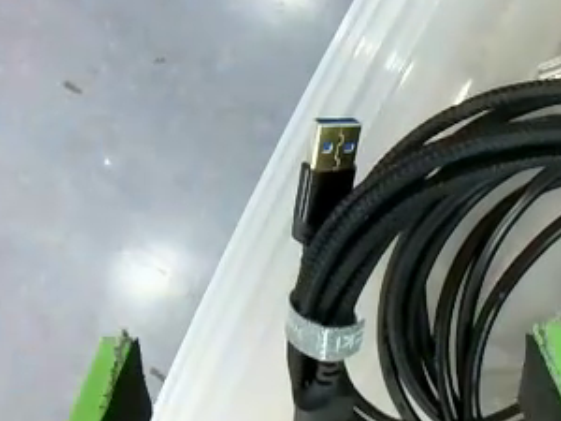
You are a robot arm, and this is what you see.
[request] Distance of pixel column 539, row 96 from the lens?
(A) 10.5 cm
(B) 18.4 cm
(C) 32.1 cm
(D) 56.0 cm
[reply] (B)
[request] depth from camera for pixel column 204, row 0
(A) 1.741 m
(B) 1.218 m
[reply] (B)
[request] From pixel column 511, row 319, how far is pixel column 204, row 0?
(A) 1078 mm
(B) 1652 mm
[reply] (A)
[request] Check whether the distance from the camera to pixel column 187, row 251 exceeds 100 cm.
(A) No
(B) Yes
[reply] (B)
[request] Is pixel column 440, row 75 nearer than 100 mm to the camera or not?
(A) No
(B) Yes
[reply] (A)
